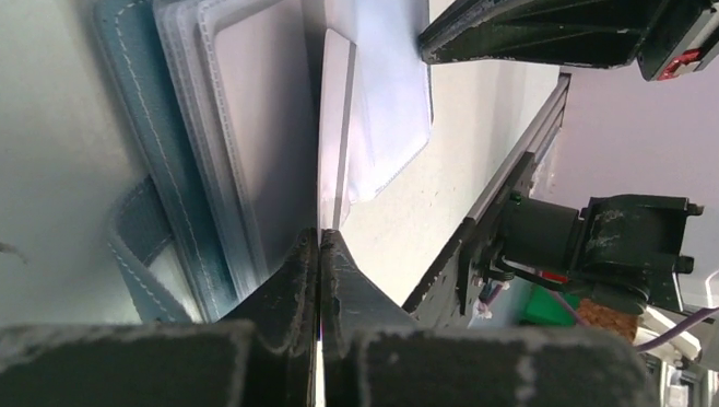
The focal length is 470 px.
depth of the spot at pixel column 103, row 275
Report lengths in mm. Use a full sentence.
Along the camera's viewing axis, the spot at pixel column 103, row 275 is 107 millimetres out.
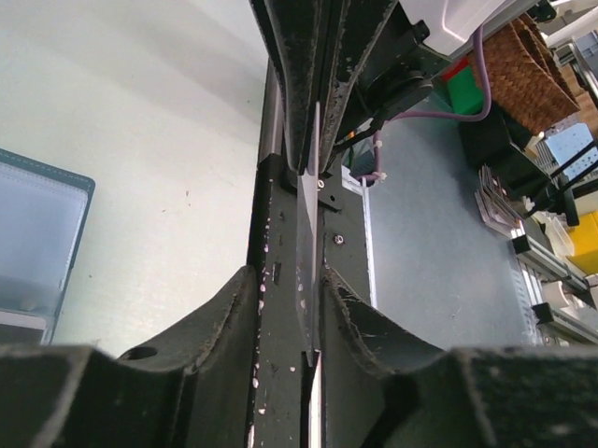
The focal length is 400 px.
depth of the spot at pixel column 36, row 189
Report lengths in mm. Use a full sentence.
Along the camera's viewing axis, the spot at pixel column 36, row 189 is 209 millimetres out.
